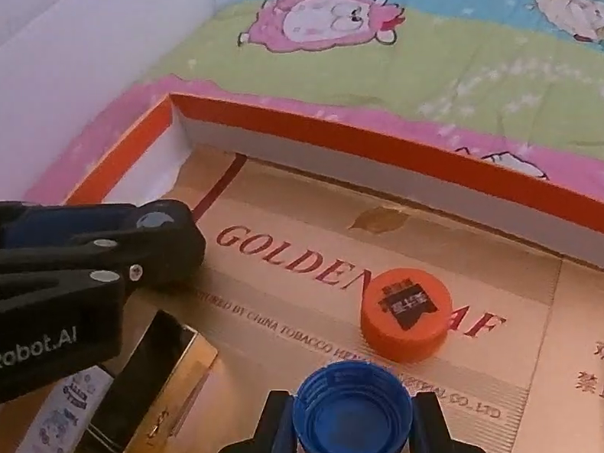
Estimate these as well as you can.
Before the grasp: does the orange cap at (404,302) fit within a 51 mm grip aperture? Answer in JSON. -> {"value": true}
I want the one farther from the camera, the blue bottle cap at (349,409) or the orange cap at (404,302). Answer in JSON. -> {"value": "orange cap"}
